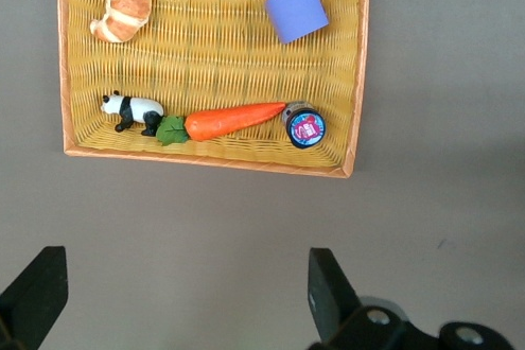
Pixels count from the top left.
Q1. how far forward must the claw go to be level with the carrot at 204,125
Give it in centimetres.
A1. roughly 41.6 cm

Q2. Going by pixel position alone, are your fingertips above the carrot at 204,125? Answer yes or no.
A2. no

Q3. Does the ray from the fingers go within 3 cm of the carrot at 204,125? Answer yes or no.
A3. yes

